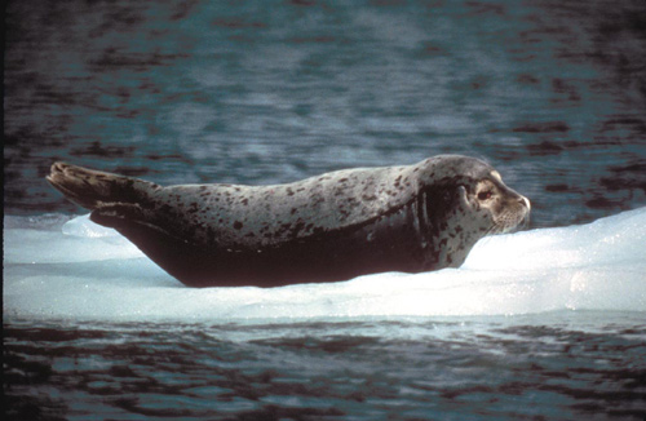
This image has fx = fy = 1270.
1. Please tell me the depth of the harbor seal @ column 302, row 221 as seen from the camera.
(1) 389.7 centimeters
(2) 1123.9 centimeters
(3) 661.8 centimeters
(1)
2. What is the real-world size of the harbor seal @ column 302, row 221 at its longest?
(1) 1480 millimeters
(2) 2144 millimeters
(1)
